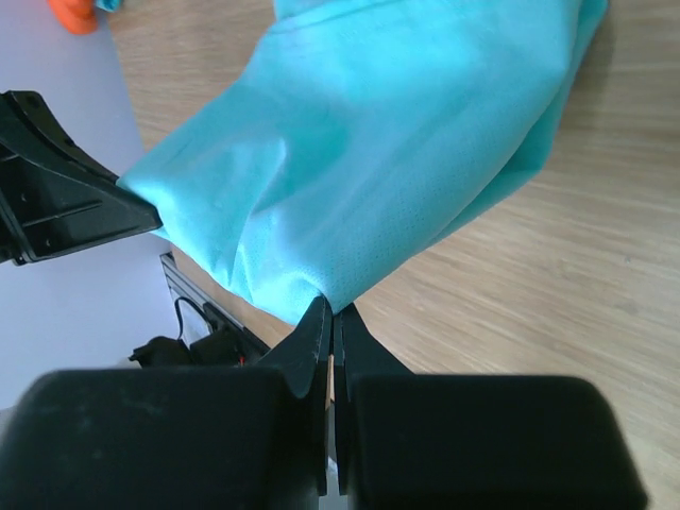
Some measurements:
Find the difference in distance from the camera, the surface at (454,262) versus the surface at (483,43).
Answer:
0.093 metres
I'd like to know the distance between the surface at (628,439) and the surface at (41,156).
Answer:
0.364 metres
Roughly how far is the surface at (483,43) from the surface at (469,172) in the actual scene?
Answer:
0.067 metres
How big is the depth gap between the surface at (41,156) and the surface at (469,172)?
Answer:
0.091 metres
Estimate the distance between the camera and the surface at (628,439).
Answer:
0.219 metres
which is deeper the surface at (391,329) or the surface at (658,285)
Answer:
the surface at (391,329)
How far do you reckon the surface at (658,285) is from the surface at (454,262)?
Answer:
0.109 metres
